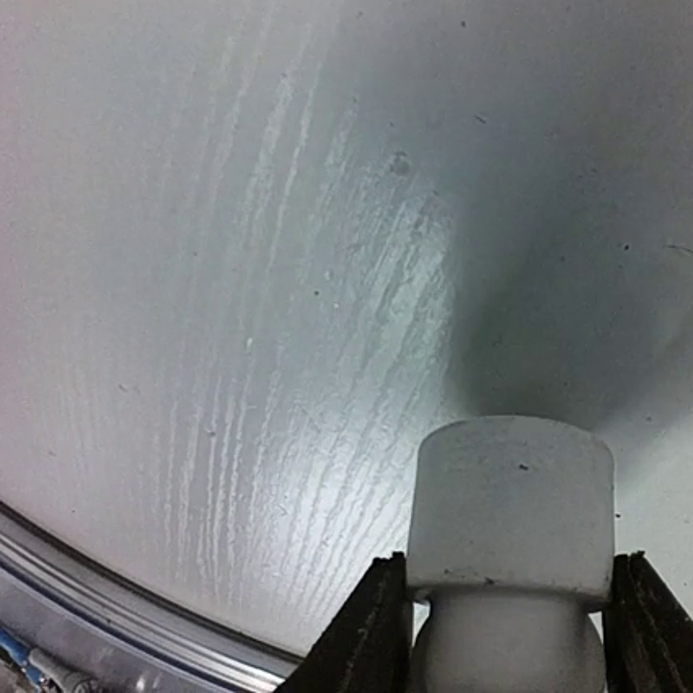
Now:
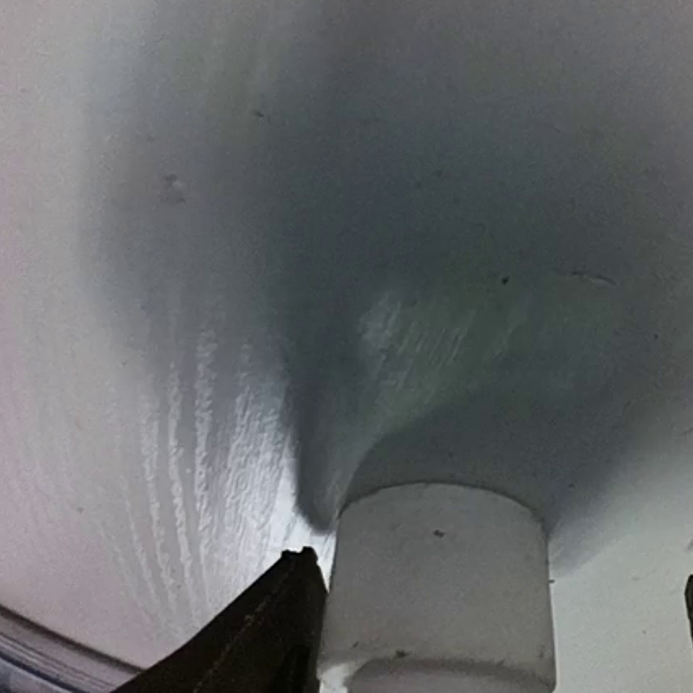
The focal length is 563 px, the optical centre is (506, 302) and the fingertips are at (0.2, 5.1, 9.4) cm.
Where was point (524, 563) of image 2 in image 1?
[597, 495]
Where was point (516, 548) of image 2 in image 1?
[590, 481]
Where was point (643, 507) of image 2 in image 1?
out of view
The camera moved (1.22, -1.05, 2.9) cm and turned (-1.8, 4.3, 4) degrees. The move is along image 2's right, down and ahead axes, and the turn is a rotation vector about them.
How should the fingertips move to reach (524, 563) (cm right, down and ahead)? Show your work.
In image 1: (597, 495)
Lens distortion: too large to triangulate
Estimated depth ~ 8.0 cm
Right of the camera ~ 0.3 cm
Down from the camera ~ 4.0 cm
From the fingertips = (right, down, depth) - fingertips = (0.3, 4.0, 8.0) - (0.2, 5.1, 9.4) = (0.1, -1.1, -1.4) cm
Between the fingers? maybe
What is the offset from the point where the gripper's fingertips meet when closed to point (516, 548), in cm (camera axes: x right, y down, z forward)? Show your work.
In image 1: (590, 481)
Lens distortion: too large to triangulate
Estimated depth ~ 8.2 cm
Right of the camera ~ 0.1 cm
Down from the camera ~ 3.8 cm
From the fingertips = (right, down, depth) - fingertips = (0.1, 3.8, 8.2) - (0.2, 5.1, 9.4) = (-0.1, -1.3, -1.2) cm
Between the fingers? maybe
